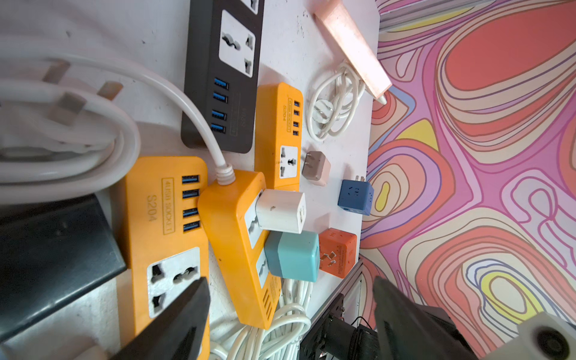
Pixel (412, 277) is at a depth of 61.0 centimetres.
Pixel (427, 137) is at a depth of 58.7 centimetres.
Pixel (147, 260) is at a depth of 12.2 centimetres.
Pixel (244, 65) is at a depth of 16.6 centimetres.
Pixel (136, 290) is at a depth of 12.0 centimetres.
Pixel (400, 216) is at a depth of 62.7 centimetres.
